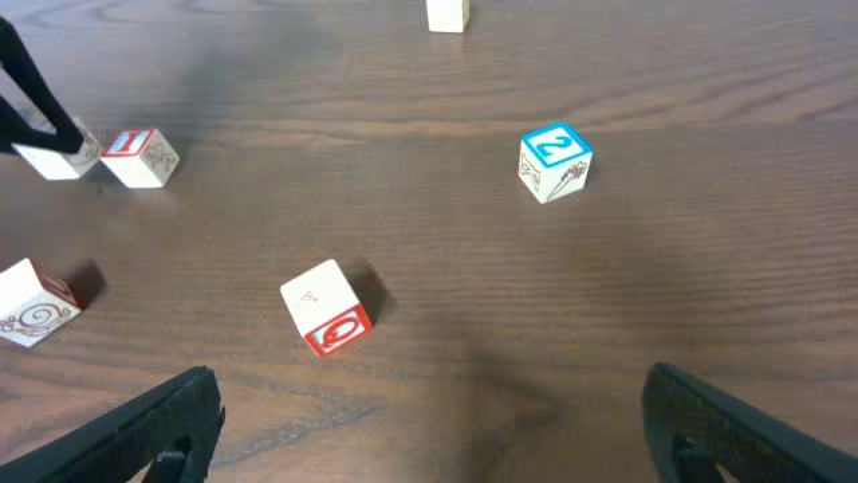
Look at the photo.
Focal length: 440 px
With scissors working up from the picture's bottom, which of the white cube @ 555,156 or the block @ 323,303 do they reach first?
the block

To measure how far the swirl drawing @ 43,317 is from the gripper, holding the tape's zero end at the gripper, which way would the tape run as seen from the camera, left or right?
left

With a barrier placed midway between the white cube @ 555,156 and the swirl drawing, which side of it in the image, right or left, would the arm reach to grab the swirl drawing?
left

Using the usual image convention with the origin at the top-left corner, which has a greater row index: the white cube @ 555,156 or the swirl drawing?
the swirl drawing

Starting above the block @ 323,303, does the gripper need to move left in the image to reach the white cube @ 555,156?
no

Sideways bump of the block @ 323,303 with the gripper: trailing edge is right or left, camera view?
right

